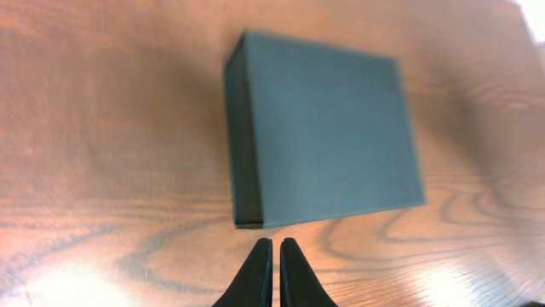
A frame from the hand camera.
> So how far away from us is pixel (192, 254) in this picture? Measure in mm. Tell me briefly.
I'd estimate 274 mm.
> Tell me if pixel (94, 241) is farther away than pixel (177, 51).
no
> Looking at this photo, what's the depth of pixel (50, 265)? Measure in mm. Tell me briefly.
The depth is 225 mm.
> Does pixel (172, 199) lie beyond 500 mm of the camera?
no
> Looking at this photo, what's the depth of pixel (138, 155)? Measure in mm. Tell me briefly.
273 mm or so.
